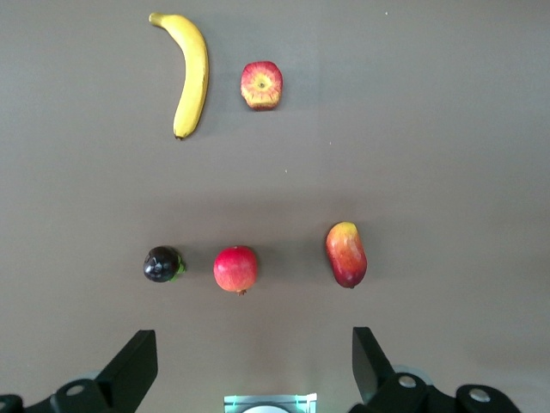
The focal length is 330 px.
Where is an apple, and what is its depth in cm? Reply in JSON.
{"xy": [262, 77], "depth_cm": 49.1}
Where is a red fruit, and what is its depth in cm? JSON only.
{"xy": [235, 264], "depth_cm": 55.4}
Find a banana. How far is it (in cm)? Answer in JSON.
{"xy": [180, 27], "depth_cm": 49.8}
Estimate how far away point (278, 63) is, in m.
0.541
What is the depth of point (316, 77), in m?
0.547
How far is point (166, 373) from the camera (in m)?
0.679
